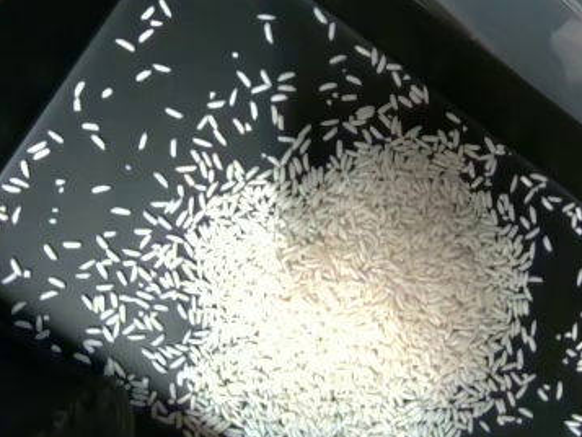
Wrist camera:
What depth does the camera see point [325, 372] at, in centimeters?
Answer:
Approximately 20.6cm
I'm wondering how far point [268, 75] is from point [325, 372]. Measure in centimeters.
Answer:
Approximately 11.5cm
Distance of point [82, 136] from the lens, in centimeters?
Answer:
Approximately 20.4cm
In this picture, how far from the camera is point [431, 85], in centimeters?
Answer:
Approximately 19.5cm
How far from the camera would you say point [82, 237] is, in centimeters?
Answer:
Approximately 20.8cm
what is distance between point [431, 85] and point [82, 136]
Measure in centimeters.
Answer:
Approximately 13.1cm
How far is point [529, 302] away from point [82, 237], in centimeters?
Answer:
Approximately 17.4cm
